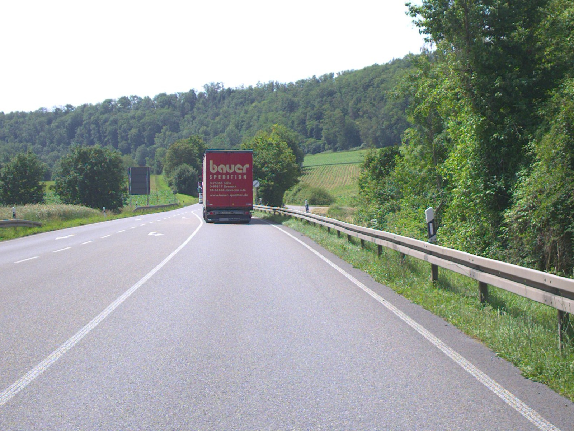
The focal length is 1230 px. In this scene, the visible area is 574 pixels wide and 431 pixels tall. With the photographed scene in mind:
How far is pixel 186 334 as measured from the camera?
44.4ft

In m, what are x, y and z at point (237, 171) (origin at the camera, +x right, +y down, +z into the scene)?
(-2.64, -2.29, 65.15)

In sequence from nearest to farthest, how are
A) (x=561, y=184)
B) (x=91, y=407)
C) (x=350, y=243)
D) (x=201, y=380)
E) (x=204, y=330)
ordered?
(x=91, y=407) → (x=201, y=380) → (x=204, y=330) → (x=561, y=184) → (x=350, y=243)

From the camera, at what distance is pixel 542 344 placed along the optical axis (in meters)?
10.8

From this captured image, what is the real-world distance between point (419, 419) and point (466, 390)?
1.43 m

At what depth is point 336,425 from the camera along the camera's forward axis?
8185mm

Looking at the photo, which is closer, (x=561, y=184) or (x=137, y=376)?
(x=137, y=376)

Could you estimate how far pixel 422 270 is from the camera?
75.8 ft

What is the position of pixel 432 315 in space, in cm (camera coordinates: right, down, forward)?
(187, 128, 1585)

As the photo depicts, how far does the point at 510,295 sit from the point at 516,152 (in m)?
14.8

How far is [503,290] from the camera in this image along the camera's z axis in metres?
15.9

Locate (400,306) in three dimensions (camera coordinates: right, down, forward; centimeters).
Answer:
(157, 125, 1703)

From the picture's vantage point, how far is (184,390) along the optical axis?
31.6 feet

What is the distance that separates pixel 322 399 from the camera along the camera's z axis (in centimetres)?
928

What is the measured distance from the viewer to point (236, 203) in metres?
65.0

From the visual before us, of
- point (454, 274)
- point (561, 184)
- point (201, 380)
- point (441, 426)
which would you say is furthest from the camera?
point (561, 184)

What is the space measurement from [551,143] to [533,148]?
322 cm

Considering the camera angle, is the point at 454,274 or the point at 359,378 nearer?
the point at 359,378

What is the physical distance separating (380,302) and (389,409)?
8713mm

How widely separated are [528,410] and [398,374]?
6.18 ft

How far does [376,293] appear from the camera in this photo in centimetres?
1932

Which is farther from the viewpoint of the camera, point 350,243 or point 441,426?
point 350,243

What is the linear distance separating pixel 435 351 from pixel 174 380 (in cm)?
303
